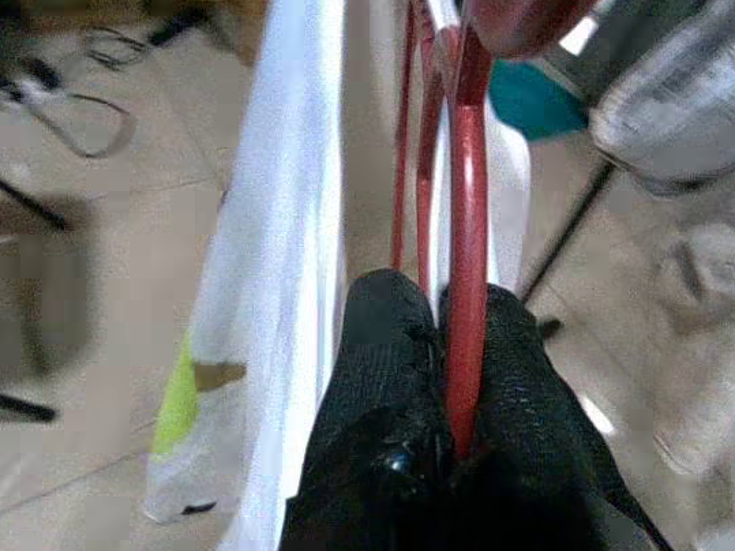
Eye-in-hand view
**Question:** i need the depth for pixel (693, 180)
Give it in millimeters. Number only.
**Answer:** 515

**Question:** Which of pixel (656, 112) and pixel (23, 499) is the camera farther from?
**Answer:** pixel (23, 499)

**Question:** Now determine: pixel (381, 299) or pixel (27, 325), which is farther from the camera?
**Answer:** pixel (27, 325)

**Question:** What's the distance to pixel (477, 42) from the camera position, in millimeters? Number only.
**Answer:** 62

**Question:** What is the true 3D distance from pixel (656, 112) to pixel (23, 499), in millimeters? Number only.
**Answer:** 940

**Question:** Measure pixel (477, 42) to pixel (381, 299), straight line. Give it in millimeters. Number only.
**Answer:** 36

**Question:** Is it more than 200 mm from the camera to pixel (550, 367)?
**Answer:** No

